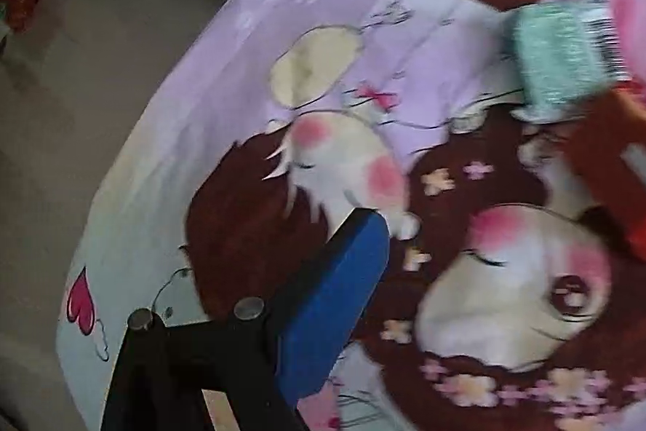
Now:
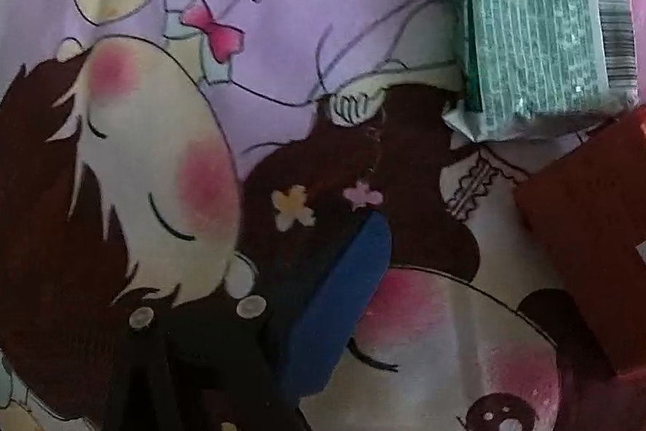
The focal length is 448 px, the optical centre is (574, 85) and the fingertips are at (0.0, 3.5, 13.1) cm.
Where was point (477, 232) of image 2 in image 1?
[548, 178]
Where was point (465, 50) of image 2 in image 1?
[521, 76]
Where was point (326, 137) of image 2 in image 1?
[453, 141]
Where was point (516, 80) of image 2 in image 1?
[550, 84]
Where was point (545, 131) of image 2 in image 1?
[577, 112]
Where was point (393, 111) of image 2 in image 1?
[490, 120]
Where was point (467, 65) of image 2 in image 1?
[525, 85]
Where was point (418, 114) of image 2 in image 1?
[504, 119]
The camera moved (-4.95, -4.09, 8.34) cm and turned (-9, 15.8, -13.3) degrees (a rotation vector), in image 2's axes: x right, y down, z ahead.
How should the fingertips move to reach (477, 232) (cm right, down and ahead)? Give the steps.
Match in image 1: (548, 178)
Lens distortion: small
Corrected for the turn = (548, 178) rotated by (9, -15.8, 13.3) degrees = (407, 86)
Parallax in y = 86 - 232 = -146 px
Pixels from centre = 86 - 85 = 1 px
Depth = (focal length * move down - pixels from centre * move ahead) / parallax = (448 * (-4.09) - 1 * 8.34) / (-146) = (-1832.32 - 8.34) / (-146) = -1840.66 / (-146) = 12.6 cm
Right of the camera ~ -2.9 cm
Down from the camera ~ 4.4 cm
From the fingertips = (right, down, depth) - fingertips = (-2.9, 4.4, 12.6) - (0.0, 3.5, 13.1) = (-2.9, 0.9, -0.5) cm
Between the fingers? maybe
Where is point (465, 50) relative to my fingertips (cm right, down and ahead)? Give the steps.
Match in image 1: (521, 76)
Lens distortion: small
Corrected for the turn = (521, 76) rotated by (9, -15.8, 13.3) degrees = (399, -27)
Parallax in y = -27 - 50 = -77 px
Pixels from centre = -27 - 85 = -112 px
Depth = (focal length * move down - pixels from centre * move ahead) / parallax = (448 * (-4.09) - (-112) * 8.34) / (-77) = (-1832.32 - (-934.08)) / (-77) = -898.24 / (-77) = 11.7 cm
Right of the camera = (x - centre x) * depth / focal length = (465 - 574) * 11.7 / 448 = -2.8 cm
Down from the camera = (y - centre y) * depth / focal length = (50 - 85) * 11.7 / 448 = -0.9 cm
From the fingertips = (right, down, depth) - fingertips = (-2.8, -0.9, 11.7) - (0.0, 3.5, 13.1) = (-2.8, -4.4, -1.4) cm
Between the fingers? no
